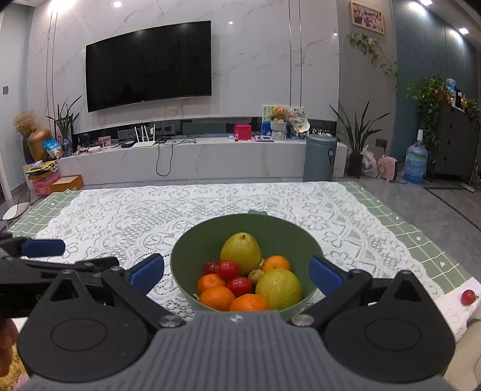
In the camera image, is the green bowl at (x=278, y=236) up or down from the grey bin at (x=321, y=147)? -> down
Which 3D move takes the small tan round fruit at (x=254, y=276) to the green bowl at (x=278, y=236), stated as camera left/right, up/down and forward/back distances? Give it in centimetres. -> right by 4.1, up by 4.7, forward by 5.2
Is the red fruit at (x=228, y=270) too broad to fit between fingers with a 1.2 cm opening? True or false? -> True
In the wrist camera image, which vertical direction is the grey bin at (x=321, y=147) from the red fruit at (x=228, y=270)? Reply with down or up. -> up
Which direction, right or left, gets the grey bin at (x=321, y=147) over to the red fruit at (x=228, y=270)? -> left
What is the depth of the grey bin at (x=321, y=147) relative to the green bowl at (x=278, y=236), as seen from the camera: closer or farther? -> farther
